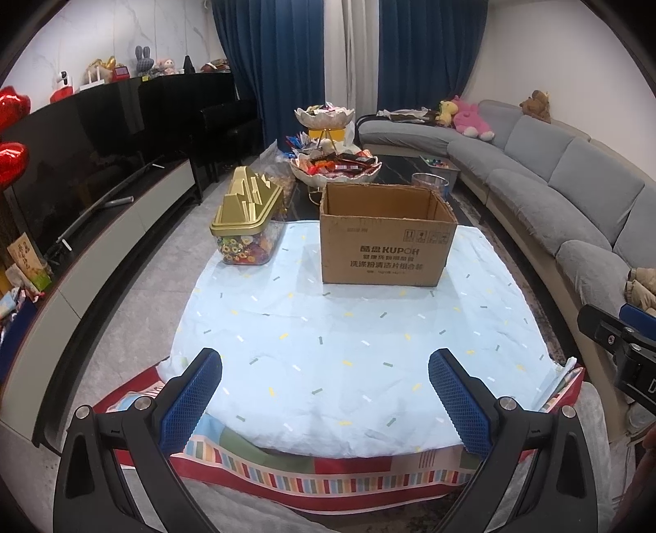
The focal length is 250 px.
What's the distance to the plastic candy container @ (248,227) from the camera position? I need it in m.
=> 0.472 m.
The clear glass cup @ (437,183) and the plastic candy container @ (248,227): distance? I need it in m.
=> 0.477 m.
